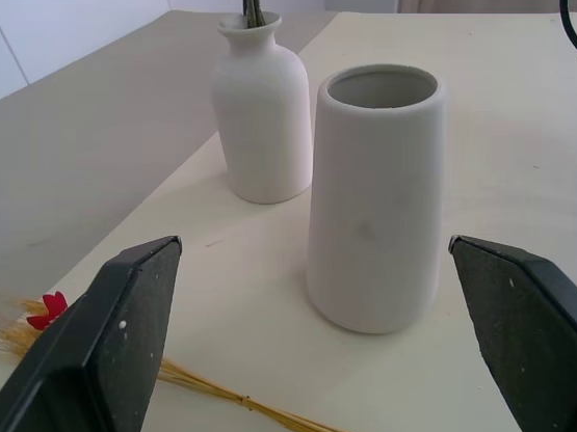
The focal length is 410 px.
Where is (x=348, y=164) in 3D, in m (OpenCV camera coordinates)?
(0.027, -0.023, 0.184)

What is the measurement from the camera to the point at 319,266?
0.753 ft

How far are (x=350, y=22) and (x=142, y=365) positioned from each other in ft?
2.491

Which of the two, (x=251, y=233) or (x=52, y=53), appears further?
(x=52, y=53)

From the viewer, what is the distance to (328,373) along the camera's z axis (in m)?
0.227

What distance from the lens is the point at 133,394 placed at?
70mm

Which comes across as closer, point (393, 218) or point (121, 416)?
point (121, 416)

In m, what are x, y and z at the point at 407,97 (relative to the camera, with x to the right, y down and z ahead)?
(0.057, -0.058, 0.201)

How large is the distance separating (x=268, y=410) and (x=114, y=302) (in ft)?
0.563

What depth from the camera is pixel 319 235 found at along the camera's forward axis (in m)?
0.218

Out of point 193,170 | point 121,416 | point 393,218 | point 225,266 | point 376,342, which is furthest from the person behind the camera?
point 193,170

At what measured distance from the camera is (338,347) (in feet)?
0.782

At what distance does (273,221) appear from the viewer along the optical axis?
0.331m

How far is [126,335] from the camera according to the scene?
67 millimetres

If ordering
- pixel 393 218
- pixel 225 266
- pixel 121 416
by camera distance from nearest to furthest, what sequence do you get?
pixel 121 416
pixel 393 218
pixel 225 266

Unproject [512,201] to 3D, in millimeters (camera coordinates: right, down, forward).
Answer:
(174, -11, 322)

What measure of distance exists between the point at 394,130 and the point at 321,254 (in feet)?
0.265

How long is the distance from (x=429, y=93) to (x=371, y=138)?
40 millimetres

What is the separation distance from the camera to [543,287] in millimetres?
71

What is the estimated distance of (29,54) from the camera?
63.6cm

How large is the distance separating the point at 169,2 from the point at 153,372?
0.998 metres

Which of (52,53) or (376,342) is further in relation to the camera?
(52,53)

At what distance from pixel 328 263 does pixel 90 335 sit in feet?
0.555
